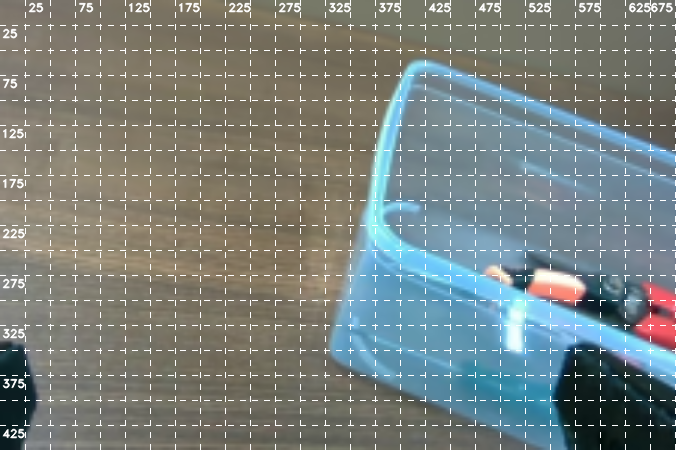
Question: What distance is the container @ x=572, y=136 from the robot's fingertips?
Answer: 320 mm

